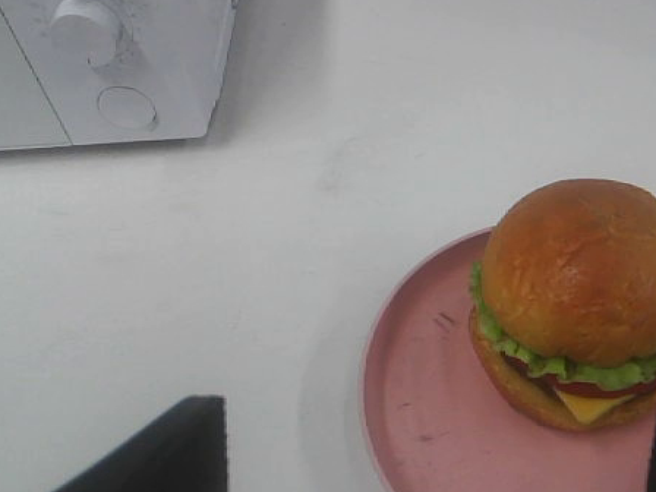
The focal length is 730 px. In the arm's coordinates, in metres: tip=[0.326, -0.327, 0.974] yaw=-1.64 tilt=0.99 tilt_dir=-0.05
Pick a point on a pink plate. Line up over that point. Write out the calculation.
Pink plate: at (453, 445)
Going straight down, the gripper lands: below the picture
Offset right in the picture ≈ 0.008 m
Offset up in the picture ≈ 0.092 m
Picture right, in the arm's axes = (cos(yaw), sin(yaw)) = (cos(-1.64), sin(-1.64)) = (-0.069, -0.998)
Picture up, in the arm's axes = (-sin(yaw), cos(yaw)) = (0.998, -0.069)
Move = offset right × picture right + offset up × picture up = 0.008 × (-0.069, -0.998) + 0.092 × (0.998, -0.069) = (0.091, -0.014) m
Target = tip + move = (0.326, -0.327) + (0.091, -0.014) = (0.417, -0.341) m
Distance to move = √(0.091² + (-0.014)²) = 0.092 m
Lined up already (within 0.02 m)? 0.092 ≥ 0.02, so no
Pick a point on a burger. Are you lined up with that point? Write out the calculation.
Burger: at (590, 293)
Going straight down, the gripper lands: below the picture
Offset right in the picture ≈ 0.065 m
Offset up in the picture ≈ 0.122 m
Picture right, in the arm's axes = (cos(yaw), sin(yaw)) = (cos(-1.64), sin(-1.64)) = (-0.069, -0.998)
Picture up, in the arm's axes = (-sin(yaw), cos(yaw)) = (0.998, -0.069)
Move = offset right × picture right + offset up × picture up = 0.065 × (-0.069, -0.998) + 0.122 × (0.998, -0.069) = (0.117, -0.073) m
Target = tip + move = (0.326, -0.327) + (0.117, -0.073) = (0.443, -0.400) m
Distance to move = √(0.117² + (-0.073)²) = 0.138 m
Lined up (within 0.02 m)? 0.138 ≥ 0.02, so no
